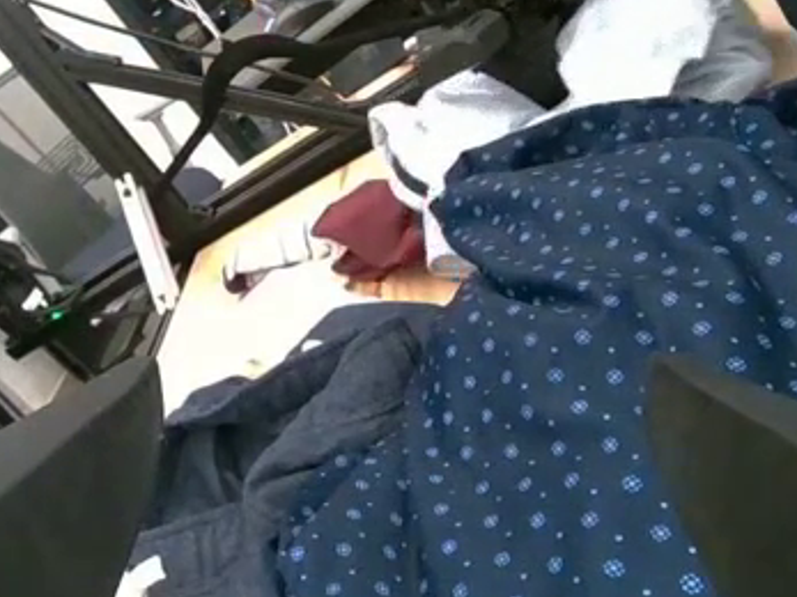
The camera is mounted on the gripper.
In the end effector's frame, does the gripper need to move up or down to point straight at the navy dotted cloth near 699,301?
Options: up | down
down
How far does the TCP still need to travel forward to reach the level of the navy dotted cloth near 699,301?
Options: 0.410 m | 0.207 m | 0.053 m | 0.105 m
0.105 m
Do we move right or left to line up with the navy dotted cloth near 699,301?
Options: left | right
right
